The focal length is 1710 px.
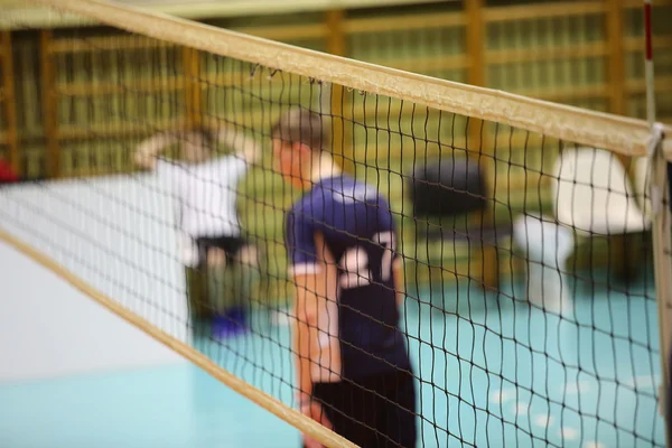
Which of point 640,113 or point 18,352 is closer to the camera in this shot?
point 18,352

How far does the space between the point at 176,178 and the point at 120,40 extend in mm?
3273

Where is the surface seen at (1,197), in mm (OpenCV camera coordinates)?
(-2184, -172, 11203)

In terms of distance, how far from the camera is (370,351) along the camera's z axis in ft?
17.5

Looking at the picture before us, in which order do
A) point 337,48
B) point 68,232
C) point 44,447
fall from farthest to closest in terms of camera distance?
point 337,48
point 68,232
point 44,447

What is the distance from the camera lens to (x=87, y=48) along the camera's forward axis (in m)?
15.3

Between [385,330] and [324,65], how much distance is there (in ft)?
3.12

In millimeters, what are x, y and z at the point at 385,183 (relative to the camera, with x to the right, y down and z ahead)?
(452, -371, 15547)

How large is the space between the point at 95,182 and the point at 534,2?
6231mm

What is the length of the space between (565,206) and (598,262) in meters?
1.77

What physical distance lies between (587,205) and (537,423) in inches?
235

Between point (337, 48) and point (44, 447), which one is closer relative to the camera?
point (44, 447)

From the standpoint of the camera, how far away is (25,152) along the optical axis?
15383mm

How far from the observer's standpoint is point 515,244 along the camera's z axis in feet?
49.3

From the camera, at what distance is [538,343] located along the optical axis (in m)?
11.4

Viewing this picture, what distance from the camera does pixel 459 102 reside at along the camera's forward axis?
13.9 ft

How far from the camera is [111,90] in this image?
15141 mm

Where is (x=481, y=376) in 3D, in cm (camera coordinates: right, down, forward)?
(80, 85, 952)

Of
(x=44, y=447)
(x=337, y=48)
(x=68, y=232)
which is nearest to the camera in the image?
(x=44, y=447)

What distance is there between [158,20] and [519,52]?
10.0 metres

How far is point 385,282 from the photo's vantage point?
5.39m

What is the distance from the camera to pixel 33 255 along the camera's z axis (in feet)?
27.0

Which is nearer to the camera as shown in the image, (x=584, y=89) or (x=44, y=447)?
(x=44, y=447)
